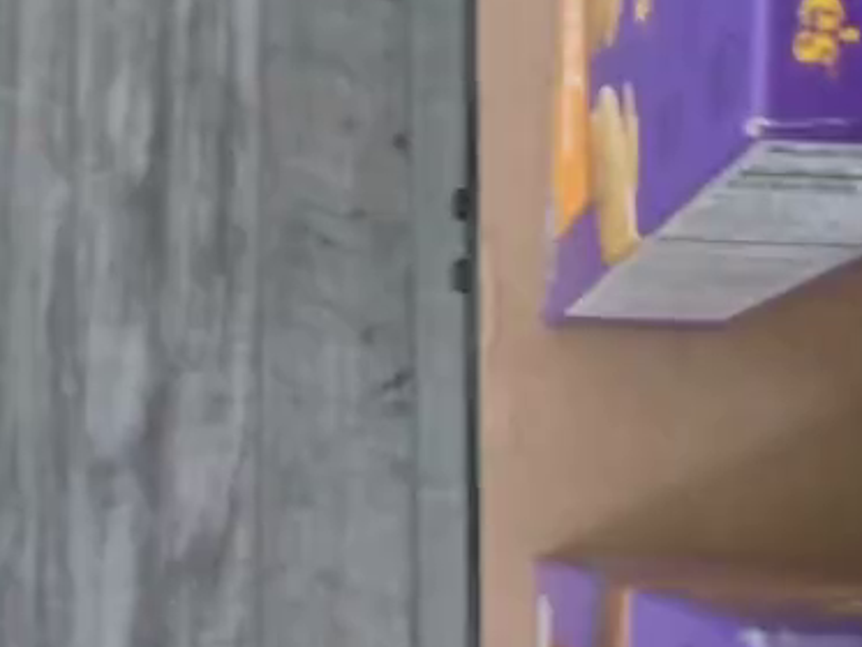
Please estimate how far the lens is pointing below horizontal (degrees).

83

